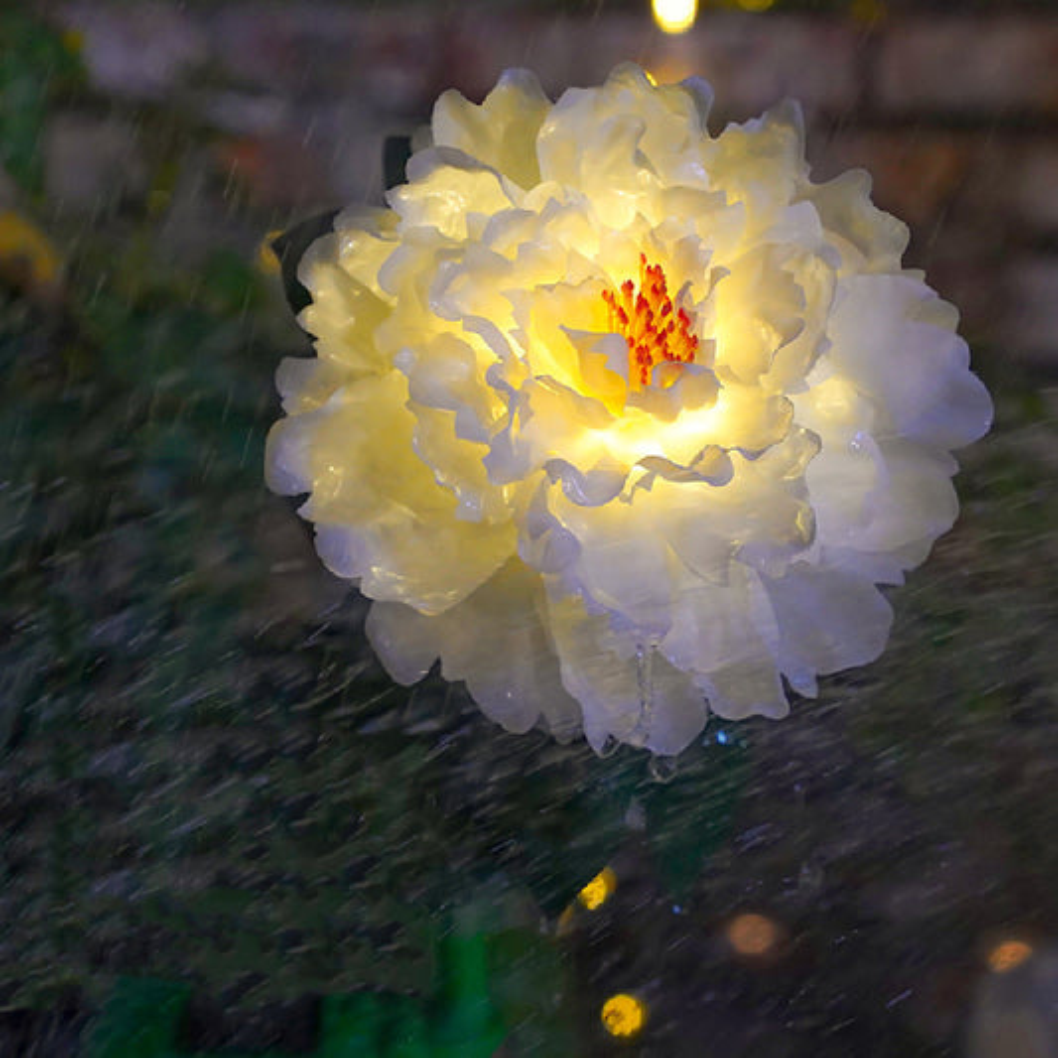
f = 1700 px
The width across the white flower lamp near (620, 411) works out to 11.8 cm.
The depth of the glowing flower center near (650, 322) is 30.3 cm.
